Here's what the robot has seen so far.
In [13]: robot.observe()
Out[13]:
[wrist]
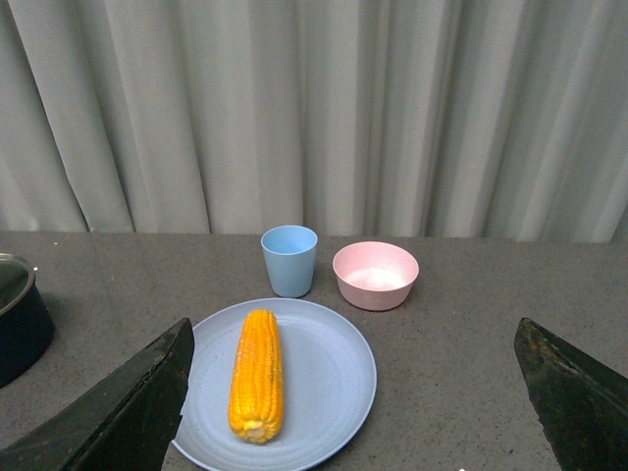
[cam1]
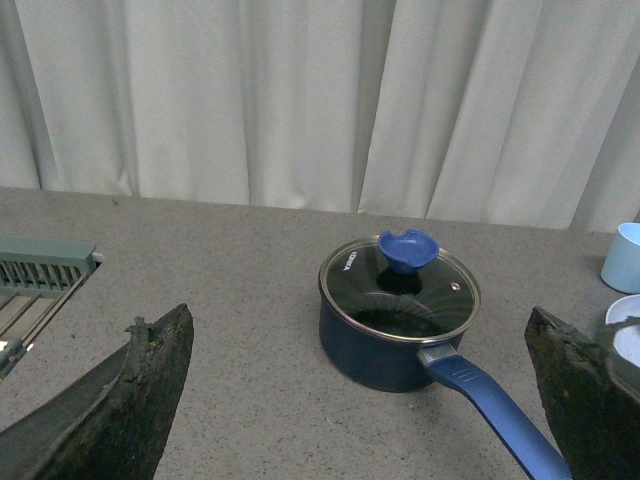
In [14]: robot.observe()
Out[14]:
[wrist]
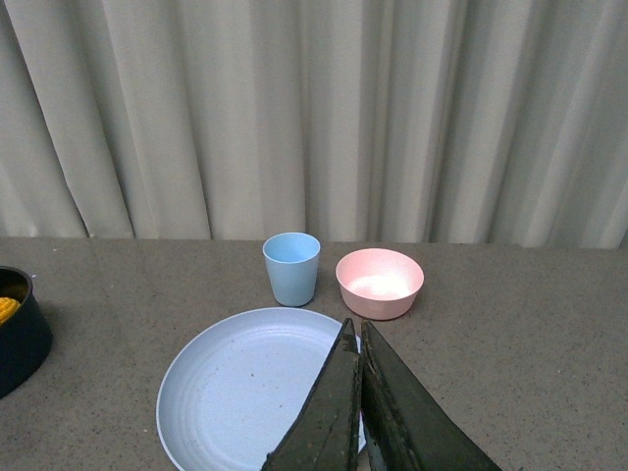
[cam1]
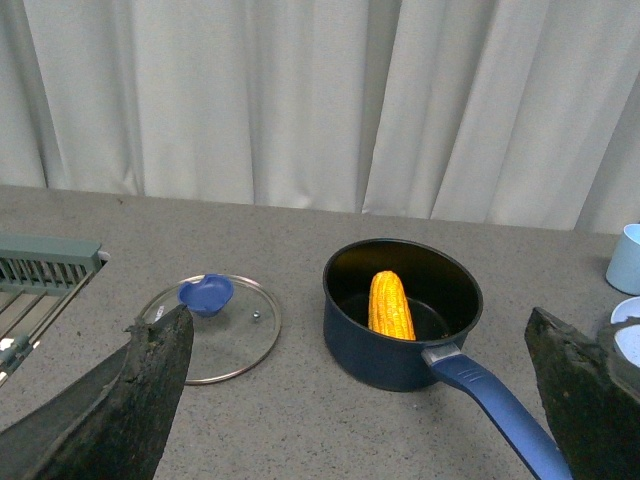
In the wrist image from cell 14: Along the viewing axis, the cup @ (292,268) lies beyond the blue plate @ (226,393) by 3 inches.
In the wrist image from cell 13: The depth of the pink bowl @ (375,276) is 23 inches.
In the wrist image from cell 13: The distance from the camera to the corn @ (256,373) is 15 inches.
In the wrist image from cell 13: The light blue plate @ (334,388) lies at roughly 16 inches from the camera.
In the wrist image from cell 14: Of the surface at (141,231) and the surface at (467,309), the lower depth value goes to the surface at (467,309).
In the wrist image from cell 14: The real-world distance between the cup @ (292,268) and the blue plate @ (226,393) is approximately 7 inches.
